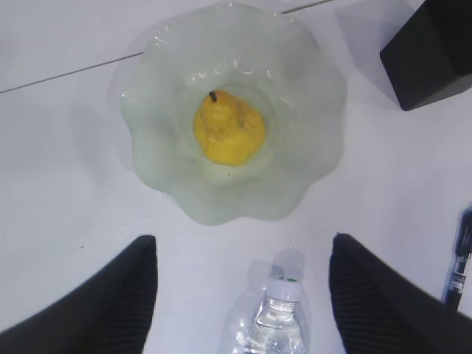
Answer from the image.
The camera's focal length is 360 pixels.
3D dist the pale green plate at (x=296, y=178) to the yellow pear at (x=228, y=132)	8.2 cm
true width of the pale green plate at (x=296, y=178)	21.0 cm
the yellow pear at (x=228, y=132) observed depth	32.9 cm
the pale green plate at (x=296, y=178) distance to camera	35.5 cm
